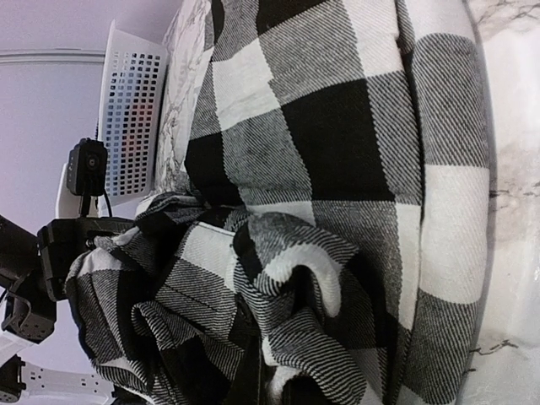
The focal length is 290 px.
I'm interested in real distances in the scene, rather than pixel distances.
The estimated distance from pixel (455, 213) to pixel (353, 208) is 3.7 cm.
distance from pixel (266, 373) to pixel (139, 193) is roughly 50.3 cm
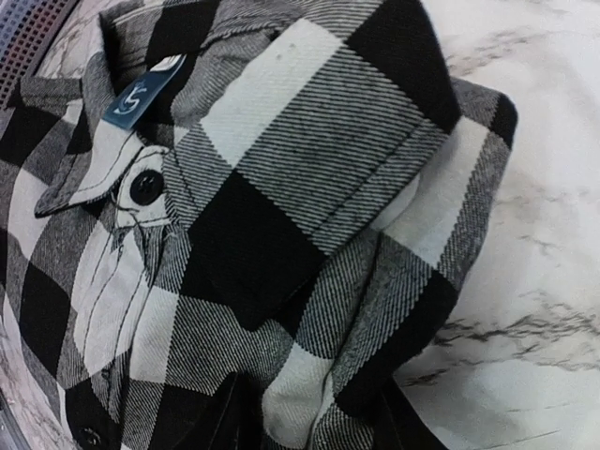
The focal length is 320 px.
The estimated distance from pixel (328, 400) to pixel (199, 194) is 6.2 cm.
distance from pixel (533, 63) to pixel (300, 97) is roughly 9.3 cm
